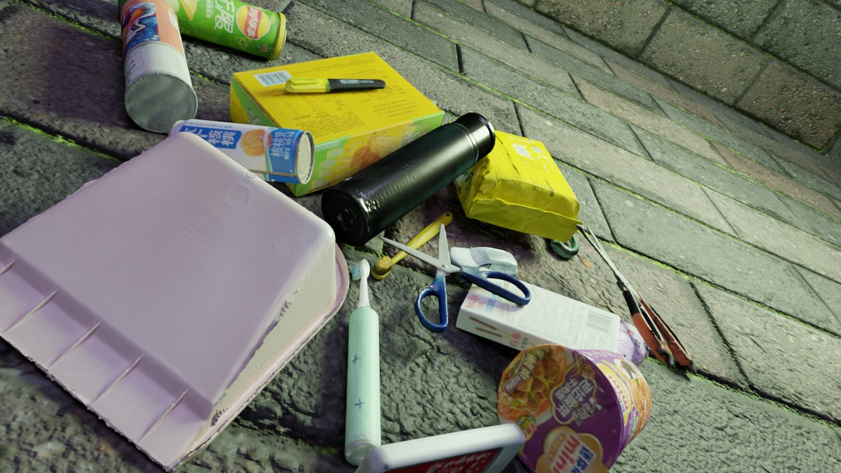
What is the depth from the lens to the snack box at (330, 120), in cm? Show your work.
Edges: (290, 190), (438, 107)
Real size parallel to the image plane ≈ 20.6 cm
Apparent size = √((438 - 290)² + (190 - 107)²) = 170 px
Focal length ≈ 600 px
Distance from the camera = focal length × real size / apparent size = 600 × 20.6 / 170 = 72.7 cm
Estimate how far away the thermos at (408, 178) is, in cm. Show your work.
Edges: (331, 226), (490, 123)
Real size parallel to the image plane ≈ 22.0 cm
Apparent size = √((490 - 331)² + (226 - 123)²) = 189 px
Distance from the camera = focal length × real size / apparent size = 600 × 22.0 / 189 = 69.8 cm
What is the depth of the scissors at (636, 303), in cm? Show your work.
Edges: (577, 224), (682, 368)
Real size parallel to the image plane ≈ 21.4 cm
Apparent size = √((682 - 577)² + (368 - 224)²) = 178 px
Distance from the camera = focal length × real size / apparent size = 600 × 21.4 / 178 = 72.1 cm
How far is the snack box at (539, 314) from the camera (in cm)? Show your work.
Edges: (464, 298), (618, 350)
Real size parallel to the image plane ≈ 16.6 cm
Apparent size = √((618 - 464)² + (350 - 298)²) = 163 px
Distance from the camera = focal length × real size / apparent size = 600 × 16.6 / 163 = 61.1 cm
